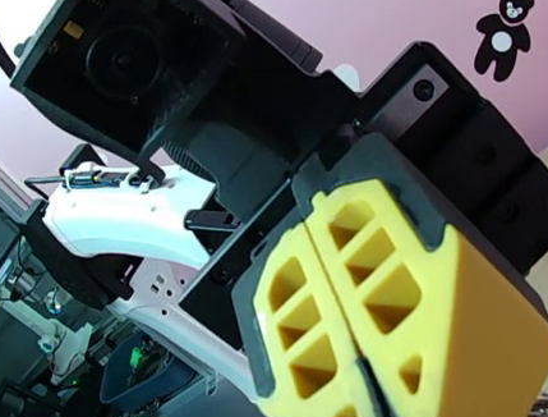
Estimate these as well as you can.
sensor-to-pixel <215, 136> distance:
150 mm.
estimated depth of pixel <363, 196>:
105 mm.
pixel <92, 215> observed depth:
365 mm.
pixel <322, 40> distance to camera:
736 mm.
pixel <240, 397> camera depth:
818 mm.
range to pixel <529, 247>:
138 mm.
